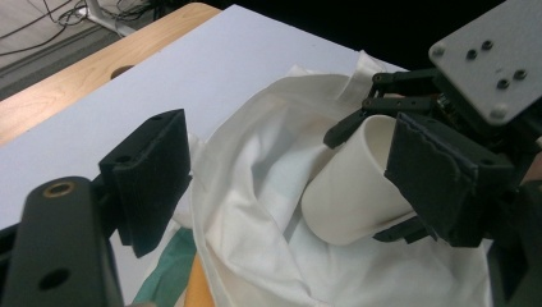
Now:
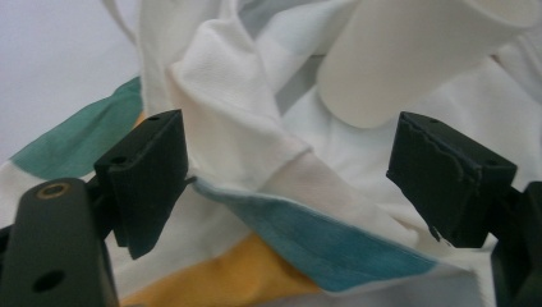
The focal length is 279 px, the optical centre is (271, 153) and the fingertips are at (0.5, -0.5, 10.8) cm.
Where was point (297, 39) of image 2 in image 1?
[292, 188]
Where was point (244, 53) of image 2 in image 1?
[263, 221]
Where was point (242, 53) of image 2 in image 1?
[261, 221]
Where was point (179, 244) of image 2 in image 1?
out of view
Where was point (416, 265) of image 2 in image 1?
out of view
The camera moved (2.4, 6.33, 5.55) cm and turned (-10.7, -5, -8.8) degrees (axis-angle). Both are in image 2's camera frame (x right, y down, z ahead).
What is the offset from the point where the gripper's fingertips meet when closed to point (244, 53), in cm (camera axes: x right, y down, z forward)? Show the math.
Match in image 1: (263, 221)
Lens distortion: small
With the camera's turn undone = (263, 221) rotated by (10.7, 5, 8.8) degrees = (281, 168)
Disparity in y = 168 − 53 = 115 px
Pixels from centre = 168 − 153 = 15 px
Depth = (focal length × move down − pixels from centre × move ahead) / disparity = (279 × 6.33 − 15 × 5.55) / 115 = (1766.07 − 83.25) / 115 = 1682.82 / 115 = 14.6 cm
Right of the camera = (x − centre x) × depth / focal length = (244 − 271) × 14.6 / 279 = -1.4 cm
Down from the camera = (y − centre y) × depth / focal length = (53 − 153) × 14.6 / 279 = -5.2 cm
From the fingertips = (right, down, depth) − fingertips = (-1.4, -5.2, 14.6) − (0.5, -0.5, 10.8) = (-1.9, -4.7, 3.8) cm
Is that point where the fingertips would close? no
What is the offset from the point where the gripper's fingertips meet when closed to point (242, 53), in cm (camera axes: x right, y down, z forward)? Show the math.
Match in image 1: (261, 221)
Lens distortion: small
With the camera's turn undone = (261, 221) rotated by (10.7, 5, 8.8) degrees = (279, 167)
Disparity in y = 167 − 53 = 114 px
Pixels from centre = 167 − 153 = 14 px
Depth = (focal length × move down − pixels from centre × move ahead) / disparity = (279 × 6.33 − 14 × 5.55) / 114 = (1766.07 − 77.7) / 114 = 1688.37 / 114 = 14.8 cm
Right of the camera = (x − centre x) × depth / focal length = (242 − 271) × 14.8 / 279 = -1.5 cm
Down from the camera = (y − centre y) × depth / focal length = (53 − 153) × 14.8 / 279 = -5.3 cm
From the fingertips = (right, down, depth) − fingertips = (-1.5, -5.3, 14.8) − (0.5, -0.5, 10.8) = (-2.0, -4.8, 4.0) cm
Is that point where the fingertips would close? no
